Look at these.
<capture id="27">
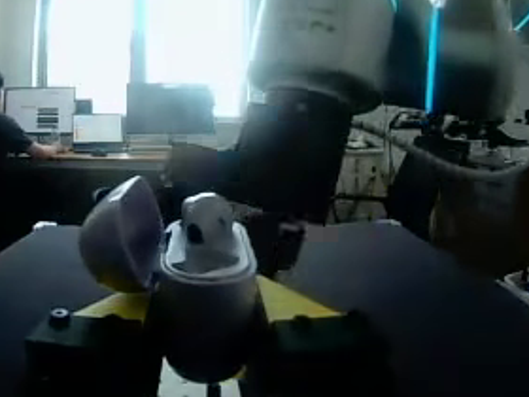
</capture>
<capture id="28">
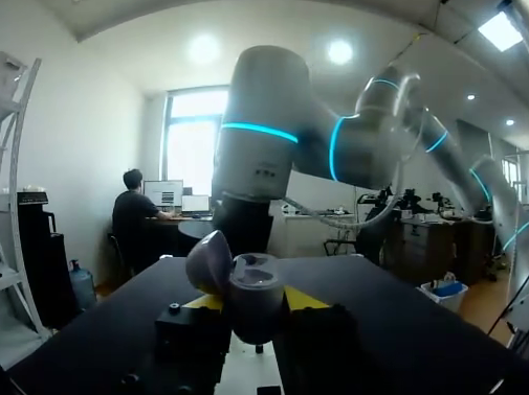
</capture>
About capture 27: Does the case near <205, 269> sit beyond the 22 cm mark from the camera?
No.
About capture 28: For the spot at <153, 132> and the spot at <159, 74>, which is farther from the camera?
The spot at <153, 132>.
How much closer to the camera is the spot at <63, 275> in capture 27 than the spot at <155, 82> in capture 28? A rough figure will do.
206 cm.
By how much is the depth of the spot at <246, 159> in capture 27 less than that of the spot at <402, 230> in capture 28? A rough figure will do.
142 cm.
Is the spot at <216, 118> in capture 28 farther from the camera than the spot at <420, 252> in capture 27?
Yes.
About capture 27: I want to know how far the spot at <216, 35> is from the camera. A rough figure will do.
~271 cm.
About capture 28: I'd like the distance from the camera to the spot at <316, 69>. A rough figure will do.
~246 cm.
